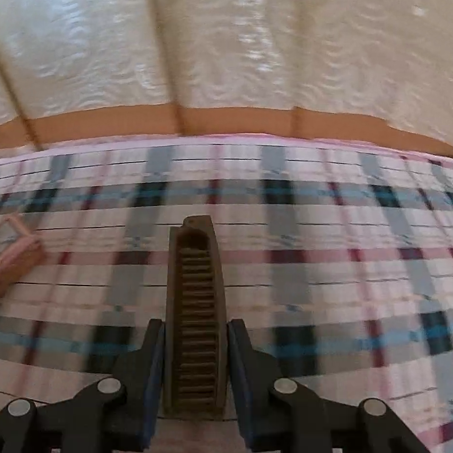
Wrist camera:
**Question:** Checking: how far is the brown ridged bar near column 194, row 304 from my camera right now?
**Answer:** around 12.5 cm

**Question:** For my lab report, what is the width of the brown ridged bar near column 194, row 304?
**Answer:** around 2.5 cm

